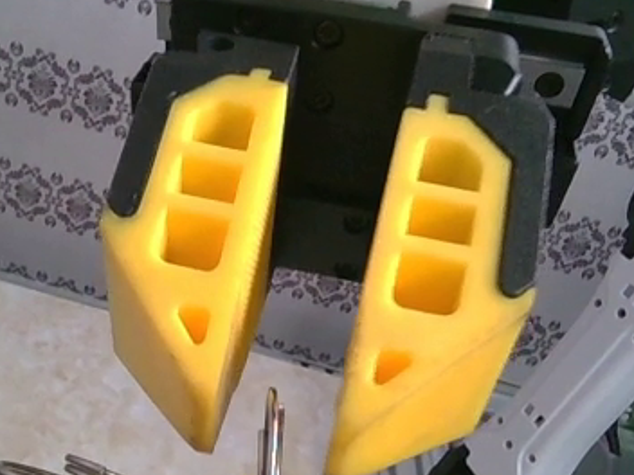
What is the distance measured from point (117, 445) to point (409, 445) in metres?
0.556

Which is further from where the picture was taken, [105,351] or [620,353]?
[105,351]

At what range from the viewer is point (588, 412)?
472 millimetres

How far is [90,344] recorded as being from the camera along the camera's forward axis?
0.709 meters

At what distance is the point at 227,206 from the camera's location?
0.390 feet

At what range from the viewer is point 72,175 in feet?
2.506

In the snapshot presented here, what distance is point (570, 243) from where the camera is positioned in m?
0.791

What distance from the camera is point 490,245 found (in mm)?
118

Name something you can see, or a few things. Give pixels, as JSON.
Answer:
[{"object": "keyring", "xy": [271, 448]}]

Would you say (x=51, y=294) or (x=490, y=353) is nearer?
(x=490, y=353)

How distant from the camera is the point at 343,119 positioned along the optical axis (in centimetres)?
15.8

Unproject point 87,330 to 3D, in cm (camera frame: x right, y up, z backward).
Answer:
(-24.1, -9.7, -72.5)

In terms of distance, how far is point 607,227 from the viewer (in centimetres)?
78.1

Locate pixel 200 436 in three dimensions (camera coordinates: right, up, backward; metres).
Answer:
(-0.018, -0.031, -0.109)

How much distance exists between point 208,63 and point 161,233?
3.8cm

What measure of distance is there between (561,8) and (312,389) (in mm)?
591

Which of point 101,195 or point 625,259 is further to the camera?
point 101,195

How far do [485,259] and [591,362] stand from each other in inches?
15.29
